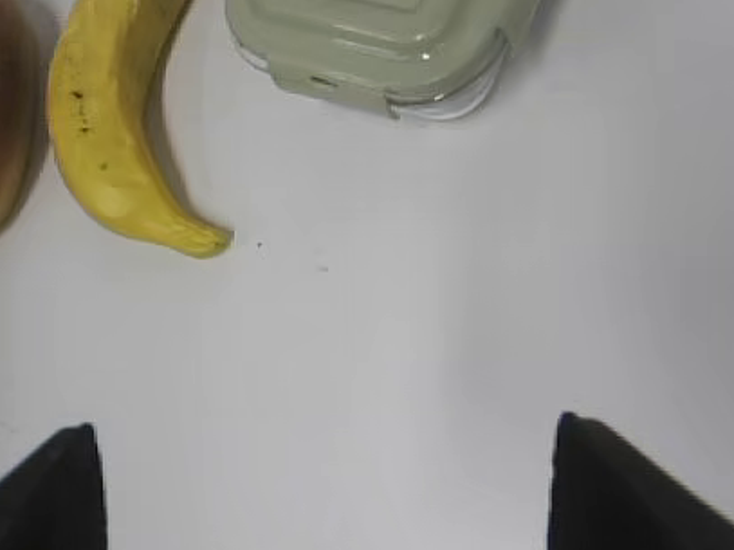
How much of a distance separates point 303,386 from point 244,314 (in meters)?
0.04

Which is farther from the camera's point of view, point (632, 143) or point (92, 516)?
point (632, 143)

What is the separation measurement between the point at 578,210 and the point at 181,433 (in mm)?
168

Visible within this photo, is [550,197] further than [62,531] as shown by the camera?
Yes

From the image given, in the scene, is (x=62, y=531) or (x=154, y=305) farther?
(x=154, y=305)

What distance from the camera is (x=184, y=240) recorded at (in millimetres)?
340

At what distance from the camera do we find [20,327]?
369 millimetres

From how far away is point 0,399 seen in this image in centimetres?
36.3

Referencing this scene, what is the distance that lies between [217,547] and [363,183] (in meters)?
0.15

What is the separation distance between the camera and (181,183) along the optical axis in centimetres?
36.4

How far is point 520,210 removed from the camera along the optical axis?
0.32 m

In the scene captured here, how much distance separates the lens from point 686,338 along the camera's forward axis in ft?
0.95

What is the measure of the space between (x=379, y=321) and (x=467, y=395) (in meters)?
0.04

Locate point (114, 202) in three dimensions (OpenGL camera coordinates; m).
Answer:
(-0.097, 0.028, -0.339)

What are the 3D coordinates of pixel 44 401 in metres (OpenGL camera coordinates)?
(-0.132, -0.052, -0.356)

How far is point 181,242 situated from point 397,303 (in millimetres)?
88

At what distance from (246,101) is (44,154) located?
0.321ft

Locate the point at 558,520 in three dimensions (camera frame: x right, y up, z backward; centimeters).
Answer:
(2.5, -3.2, -11.5)

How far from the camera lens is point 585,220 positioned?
0.31 m

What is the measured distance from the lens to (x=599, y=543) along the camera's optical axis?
0.331ft

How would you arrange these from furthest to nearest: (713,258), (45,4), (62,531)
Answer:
(45,4) > (713,258) > (62,531)

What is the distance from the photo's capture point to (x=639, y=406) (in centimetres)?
28.8

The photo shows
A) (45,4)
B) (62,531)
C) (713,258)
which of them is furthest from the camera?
(45,4)
